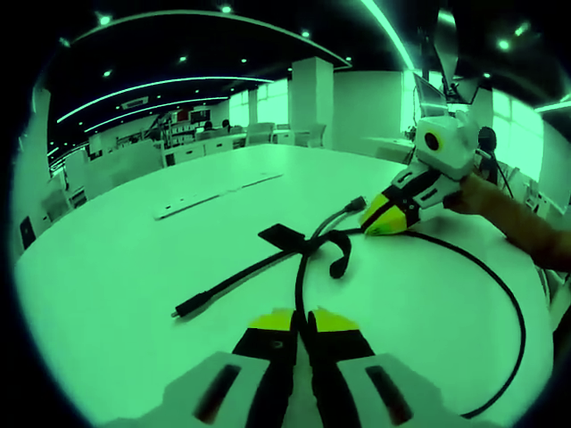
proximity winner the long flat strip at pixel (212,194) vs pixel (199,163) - The long flat strip at pixel (212,194)
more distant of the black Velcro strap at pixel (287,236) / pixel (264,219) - Pixel (264,219)
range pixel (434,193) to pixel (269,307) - 8.5 in
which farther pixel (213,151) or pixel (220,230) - Pixel (213,151)
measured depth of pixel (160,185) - 17.7 in
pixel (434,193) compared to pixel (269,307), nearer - Pixel (269,307)
